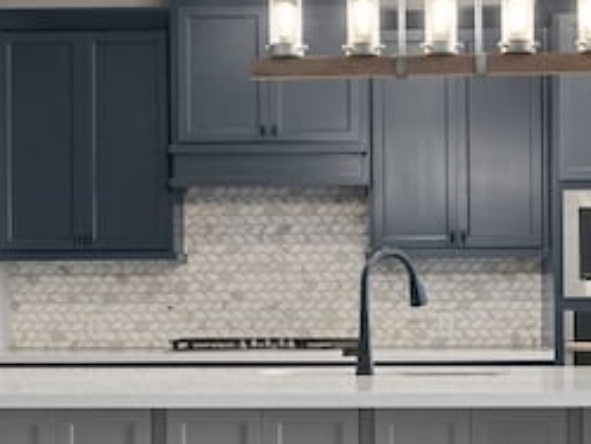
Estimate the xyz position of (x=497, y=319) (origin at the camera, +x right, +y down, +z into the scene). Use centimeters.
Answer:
(91, 44, 670)

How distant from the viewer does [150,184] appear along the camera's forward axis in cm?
658

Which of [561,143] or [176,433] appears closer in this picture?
[176,433]

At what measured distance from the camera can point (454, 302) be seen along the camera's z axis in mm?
6709

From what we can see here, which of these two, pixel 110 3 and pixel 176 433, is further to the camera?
pixel 110 3

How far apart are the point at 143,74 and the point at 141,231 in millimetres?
676

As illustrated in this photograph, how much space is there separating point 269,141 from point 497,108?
98 cm

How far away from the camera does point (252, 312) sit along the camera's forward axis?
22.3 feet

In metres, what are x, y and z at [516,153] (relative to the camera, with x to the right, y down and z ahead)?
(0.94, -0.29, 6.37)

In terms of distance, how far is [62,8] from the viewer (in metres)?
6.78

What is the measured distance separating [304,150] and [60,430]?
2693mm

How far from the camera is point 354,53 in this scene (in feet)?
13.5

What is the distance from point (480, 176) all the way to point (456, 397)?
9.65 feet

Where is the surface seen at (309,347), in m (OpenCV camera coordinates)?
(0.06, 0.55, 6.54)

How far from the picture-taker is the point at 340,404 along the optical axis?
358 centimetres

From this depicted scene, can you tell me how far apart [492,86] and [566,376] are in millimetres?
2481

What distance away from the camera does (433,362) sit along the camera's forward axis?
6.11 metres

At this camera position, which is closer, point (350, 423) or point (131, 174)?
point (350, 423)

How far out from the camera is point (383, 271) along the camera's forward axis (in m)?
6.71

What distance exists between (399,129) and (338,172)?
1.05 ft

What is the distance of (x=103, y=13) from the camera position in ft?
21.6
